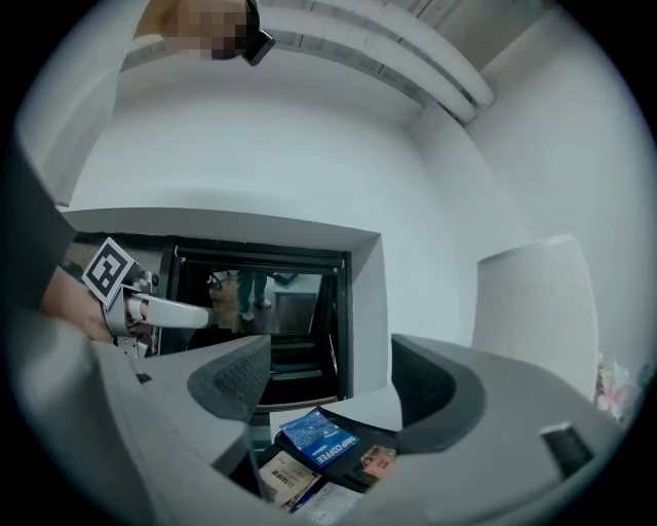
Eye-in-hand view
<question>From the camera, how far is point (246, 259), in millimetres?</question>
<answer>Roughly 680 millimetres.</answer>
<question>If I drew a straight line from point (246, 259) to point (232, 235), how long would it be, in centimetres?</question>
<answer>Roughly 12.9 centimetres.</answer>
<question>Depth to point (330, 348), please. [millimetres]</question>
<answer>Roughly 896 millimetres.</answer>
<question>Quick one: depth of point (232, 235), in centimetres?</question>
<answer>Roughly 61.3 centimetres.</answer>
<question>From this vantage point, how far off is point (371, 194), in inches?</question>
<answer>Roughly 25.6 inches.</answer>
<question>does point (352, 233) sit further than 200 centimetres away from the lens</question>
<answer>No.</answer>
